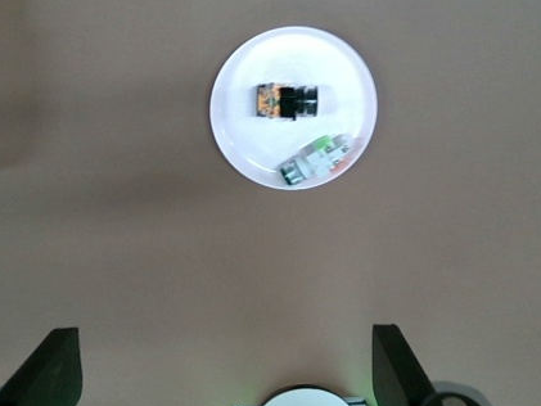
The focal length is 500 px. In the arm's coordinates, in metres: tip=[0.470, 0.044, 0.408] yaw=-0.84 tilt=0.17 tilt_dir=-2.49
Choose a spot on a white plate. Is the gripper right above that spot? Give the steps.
White plate: pixel (291, 55)
Spot straight below the gripper: (249, 101)
Offset right in the picture ≈ 0.047 m
Offset up in the picture ≈ 0.051 m
Picture right, in the arm's axes = (cos(yaw), sin(yaw)) = (cos(-0.84), sin(-0.84)) = (0.667, -0.745)
Picture up, in the arm's axes = (-sin(yaw), cos(yaw)) = (0.745, 0.667)
Move = offset right × picture right + offset up × picture up = 0.047 × (0.667, -0.745) + 0.051 × (0.745, 0.667) = (0.069, -0.001) m
Goal = tip + move = (0.470, 0.044) + (0.069, -0.001) = (0.539, 0.043) m
Length of the move = √(0.069² + (-0.001)²) = 0.069 m
Lined up (within 0.02 m)? 0.069 ≥ 0.02, so no
